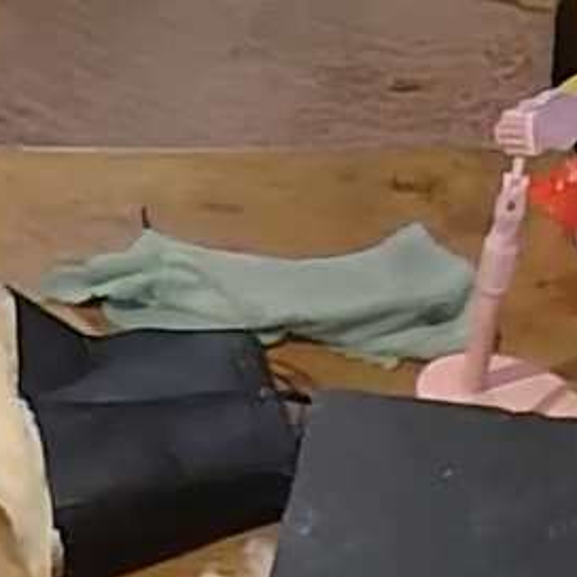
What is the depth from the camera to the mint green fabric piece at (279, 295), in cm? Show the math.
Edges: (43, 295), (474, 284)
Physical size parallel to the image plane ≈ 33.9 cm
Size in pixels = √((474 − 43)² + (295 − 284)²) = 431 px
Focal length ≈ 1240 px
Depth = focal length × physical size / size in pixels = 1240 × 33.9 / 431 = 97.5 cm
